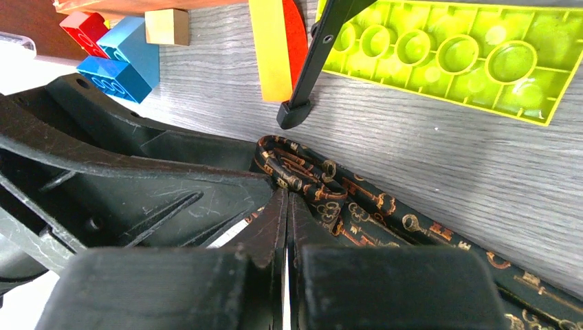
Question: From the camera's view, which way, right or left, would the blue brick located at x=112, y=75 need to slide to meet the gripper?
Answer: right

Question: Measuring the blue brick located at x=112, y=75's sideways offset from the gripper along the camera's left-to-right axis, is it positive or negative?
Answer: negative

